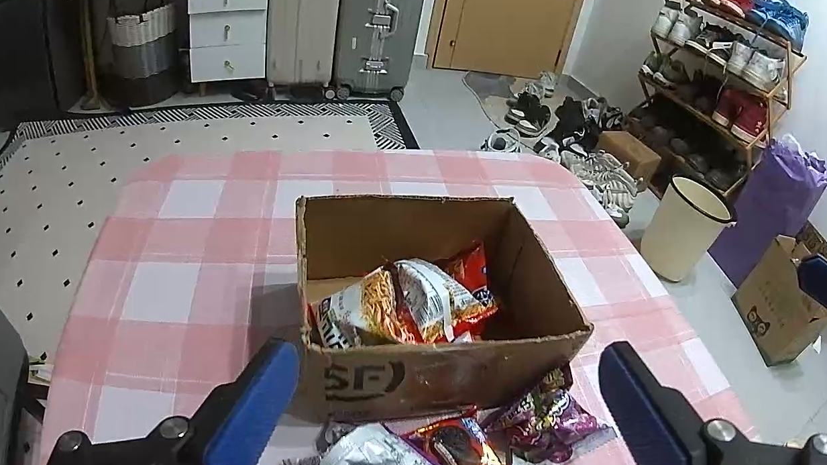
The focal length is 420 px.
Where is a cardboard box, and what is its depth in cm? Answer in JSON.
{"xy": [345, 236], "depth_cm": 36.7}
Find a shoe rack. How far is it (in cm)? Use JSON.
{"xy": [778, 100], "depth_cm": 118.3}
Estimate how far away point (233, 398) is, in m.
0.080
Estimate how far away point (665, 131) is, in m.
1.612
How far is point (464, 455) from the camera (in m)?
0.270
